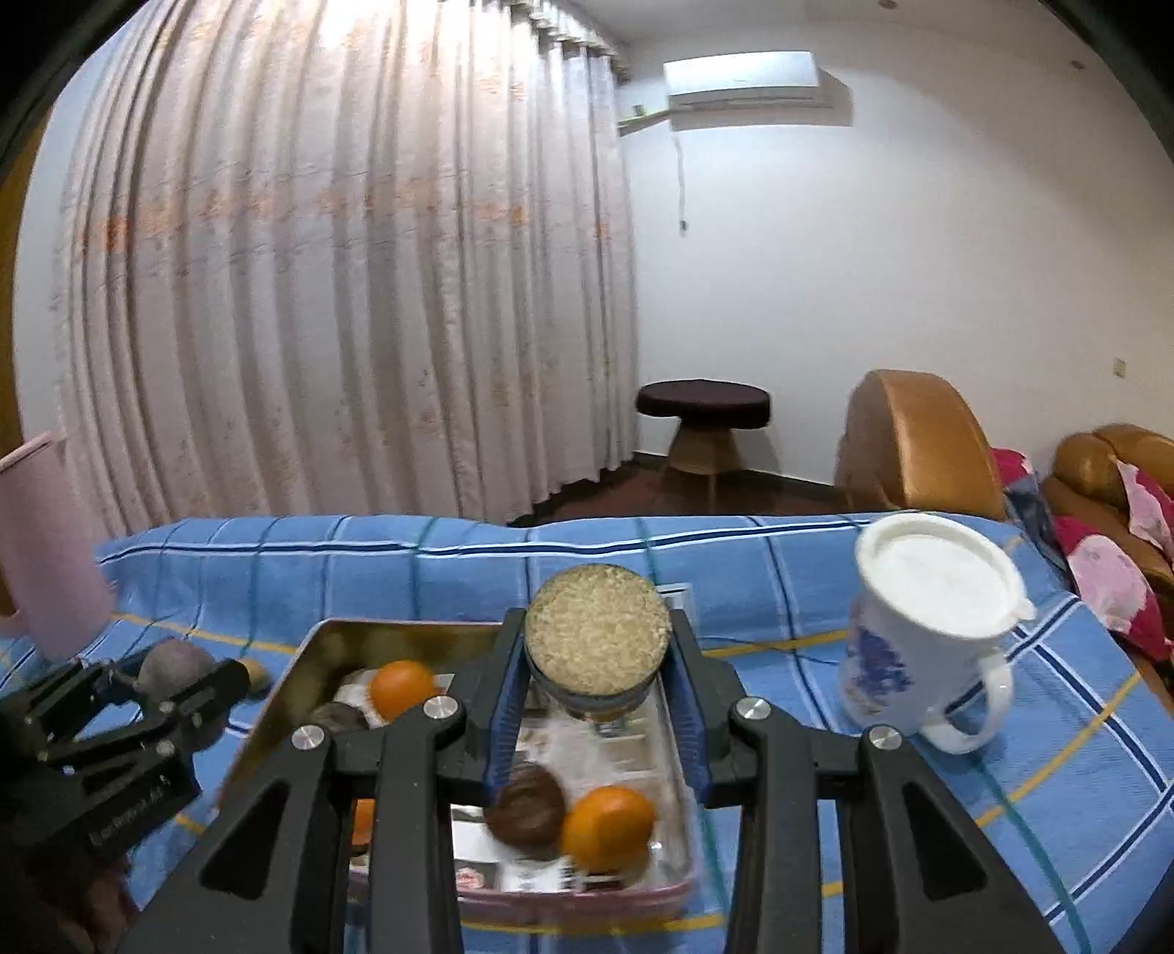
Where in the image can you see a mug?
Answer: column 930, row 630
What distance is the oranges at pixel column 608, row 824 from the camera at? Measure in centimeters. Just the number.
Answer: 14.0
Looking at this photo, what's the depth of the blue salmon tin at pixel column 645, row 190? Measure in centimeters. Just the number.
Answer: Not in view
